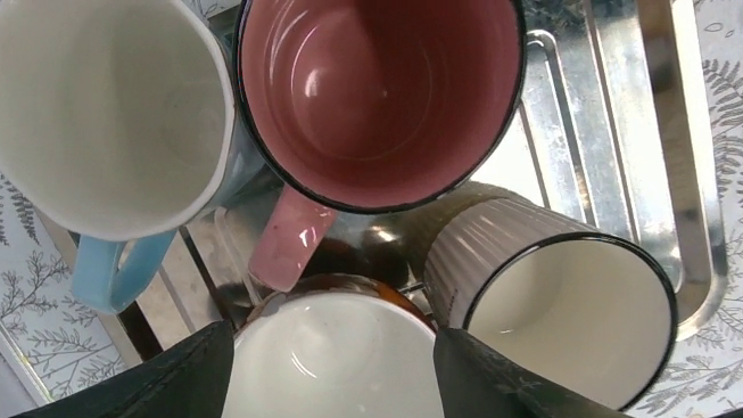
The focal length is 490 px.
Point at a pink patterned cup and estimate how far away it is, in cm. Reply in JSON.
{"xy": [379, 85], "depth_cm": 25.2}
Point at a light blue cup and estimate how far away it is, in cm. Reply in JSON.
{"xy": [118, 139], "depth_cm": 21.7}
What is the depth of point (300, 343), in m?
0.29
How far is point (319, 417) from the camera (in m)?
0.27
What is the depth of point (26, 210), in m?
0.27
